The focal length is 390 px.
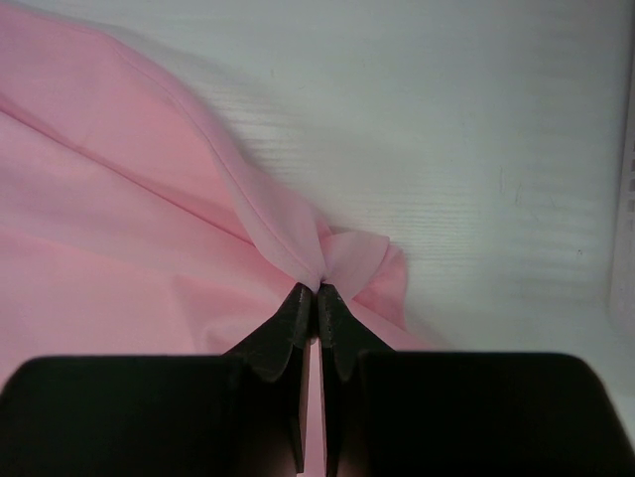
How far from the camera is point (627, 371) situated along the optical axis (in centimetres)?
22.7

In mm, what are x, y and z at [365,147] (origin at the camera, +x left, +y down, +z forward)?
(-29, -51, 223)

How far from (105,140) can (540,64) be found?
24.8cm

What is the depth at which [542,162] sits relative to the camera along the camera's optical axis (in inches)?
8.71

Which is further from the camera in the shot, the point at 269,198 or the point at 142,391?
the point at 269,198

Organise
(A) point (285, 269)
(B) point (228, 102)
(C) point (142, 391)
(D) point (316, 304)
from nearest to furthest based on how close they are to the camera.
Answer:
1. (C) point (142, 391)
2. (D) point (316, 304)
3. (A) point (285, 269)
4. (B) point (228, 102)

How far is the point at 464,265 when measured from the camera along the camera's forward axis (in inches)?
8.87

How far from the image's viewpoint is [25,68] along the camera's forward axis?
0.215 m

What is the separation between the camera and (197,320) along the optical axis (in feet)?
0.734

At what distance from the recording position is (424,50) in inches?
8.62

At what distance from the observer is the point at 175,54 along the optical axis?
0.726 ft

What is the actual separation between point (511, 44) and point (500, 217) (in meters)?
0.097

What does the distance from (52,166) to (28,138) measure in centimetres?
2.0

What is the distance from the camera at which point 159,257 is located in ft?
0.718

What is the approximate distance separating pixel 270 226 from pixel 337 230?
0.041m

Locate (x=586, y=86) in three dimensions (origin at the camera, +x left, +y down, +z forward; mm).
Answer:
(-154, -85, 218)

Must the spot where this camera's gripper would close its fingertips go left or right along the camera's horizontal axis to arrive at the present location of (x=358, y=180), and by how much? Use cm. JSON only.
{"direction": "right", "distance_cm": 2.5}

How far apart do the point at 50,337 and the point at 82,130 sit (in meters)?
0.122

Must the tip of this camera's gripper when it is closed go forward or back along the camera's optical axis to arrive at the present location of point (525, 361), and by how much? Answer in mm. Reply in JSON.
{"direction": "back", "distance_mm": 116}

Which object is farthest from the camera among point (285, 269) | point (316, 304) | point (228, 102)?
point (228, 102)

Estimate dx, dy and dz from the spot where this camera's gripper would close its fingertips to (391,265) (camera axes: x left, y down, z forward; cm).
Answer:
(-4.4, -0.4, 7.3)

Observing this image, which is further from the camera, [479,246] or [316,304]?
[479,246]

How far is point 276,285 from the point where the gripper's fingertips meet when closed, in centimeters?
6.8

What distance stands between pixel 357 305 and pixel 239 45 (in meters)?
0.162

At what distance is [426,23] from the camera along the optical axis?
21.8 cm

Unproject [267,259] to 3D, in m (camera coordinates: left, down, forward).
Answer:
(0.025, 0.012, 0.210)
